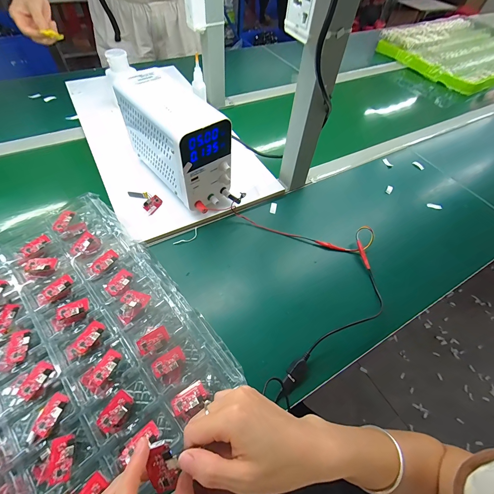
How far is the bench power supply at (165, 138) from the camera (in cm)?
44.2
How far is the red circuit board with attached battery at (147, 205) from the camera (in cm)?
46.8
